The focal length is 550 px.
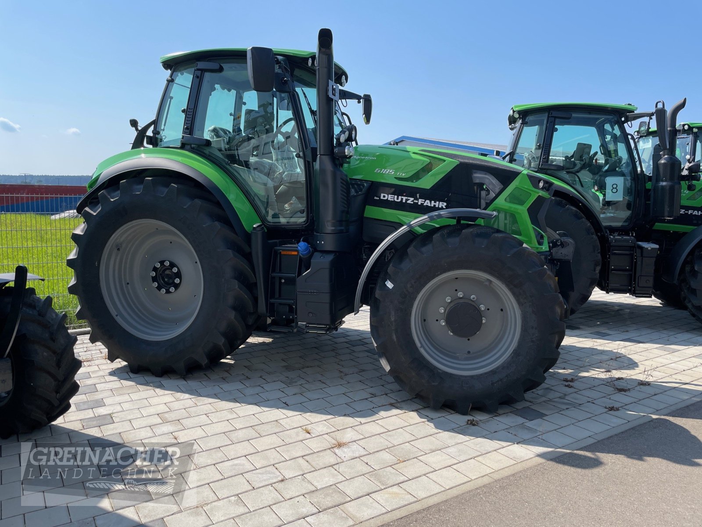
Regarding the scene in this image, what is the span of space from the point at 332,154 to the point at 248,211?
924 mm

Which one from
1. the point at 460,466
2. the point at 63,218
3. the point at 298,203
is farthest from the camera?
the point at 63,218

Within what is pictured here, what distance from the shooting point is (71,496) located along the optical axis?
2.90m

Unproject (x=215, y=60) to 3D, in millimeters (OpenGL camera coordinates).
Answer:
(-1221, 1830, -4949)

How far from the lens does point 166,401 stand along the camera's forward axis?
4246mm

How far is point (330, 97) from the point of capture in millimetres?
4328

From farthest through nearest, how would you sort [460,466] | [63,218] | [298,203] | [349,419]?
[63,218] → [298,203] → [349,419] → [460,466]

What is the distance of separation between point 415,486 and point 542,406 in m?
1.64

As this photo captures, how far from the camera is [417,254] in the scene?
4.05 m

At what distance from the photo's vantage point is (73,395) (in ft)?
12.1

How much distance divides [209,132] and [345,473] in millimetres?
3279

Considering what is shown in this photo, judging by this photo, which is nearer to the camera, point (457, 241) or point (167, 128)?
point (457, 241)

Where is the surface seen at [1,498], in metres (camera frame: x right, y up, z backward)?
(-1.83, -1.23, -2.88)

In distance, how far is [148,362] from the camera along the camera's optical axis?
4.75 metres

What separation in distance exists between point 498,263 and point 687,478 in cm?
171

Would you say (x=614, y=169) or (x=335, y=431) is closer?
(x=335, y=431)

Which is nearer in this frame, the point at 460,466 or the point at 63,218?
the point at 460,466

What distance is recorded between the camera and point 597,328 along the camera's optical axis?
6879mm

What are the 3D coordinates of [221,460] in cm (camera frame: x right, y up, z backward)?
(-78, -119, -331)

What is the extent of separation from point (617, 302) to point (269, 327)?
6.19 metres

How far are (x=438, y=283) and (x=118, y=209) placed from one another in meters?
2.82

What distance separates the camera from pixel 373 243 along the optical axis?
484 cm

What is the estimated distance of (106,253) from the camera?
16.3 ft
